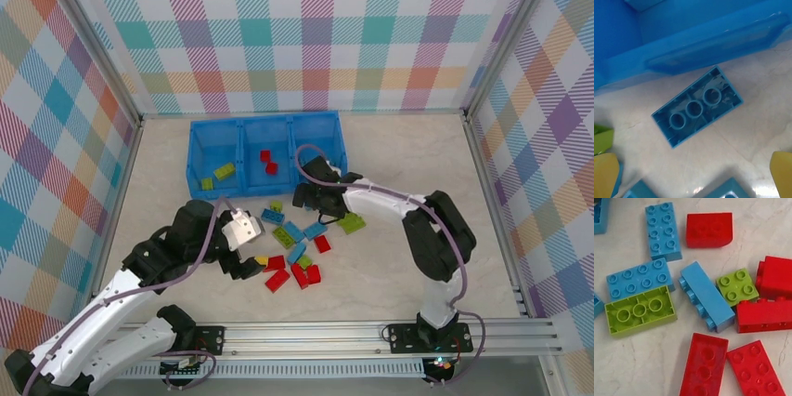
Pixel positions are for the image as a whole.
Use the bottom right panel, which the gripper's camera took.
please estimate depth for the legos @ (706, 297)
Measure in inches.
10.8 inches

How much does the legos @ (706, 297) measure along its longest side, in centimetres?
6.7 centimetres

